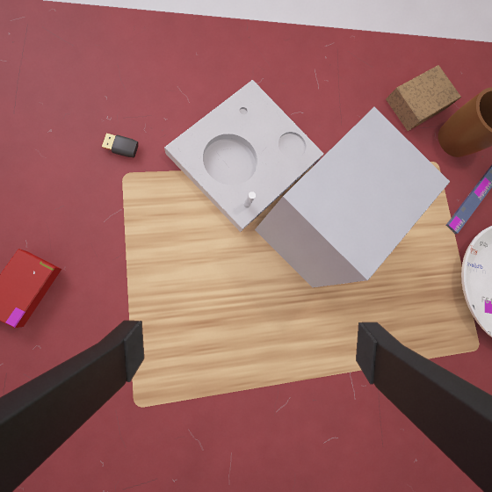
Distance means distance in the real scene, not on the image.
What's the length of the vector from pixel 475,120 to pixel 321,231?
9 in
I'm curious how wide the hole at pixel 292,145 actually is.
1 in
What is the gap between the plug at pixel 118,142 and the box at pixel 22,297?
4 in
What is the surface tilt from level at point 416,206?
0 degrees
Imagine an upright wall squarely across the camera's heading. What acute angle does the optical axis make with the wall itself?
14 degrees
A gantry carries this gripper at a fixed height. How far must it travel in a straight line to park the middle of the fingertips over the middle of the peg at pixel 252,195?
4 in
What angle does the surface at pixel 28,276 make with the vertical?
90 degrees
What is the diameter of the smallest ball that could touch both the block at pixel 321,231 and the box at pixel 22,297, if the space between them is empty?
7 in
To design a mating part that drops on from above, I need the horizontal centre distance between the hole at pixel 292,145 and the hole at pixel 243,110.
2 in
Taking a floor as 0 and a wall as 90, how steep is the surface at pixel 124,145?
1 degree
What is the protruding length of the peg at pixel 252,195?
1 in
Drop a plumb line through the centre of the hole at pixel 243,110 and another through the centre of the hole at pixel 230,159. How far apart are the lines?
2 in
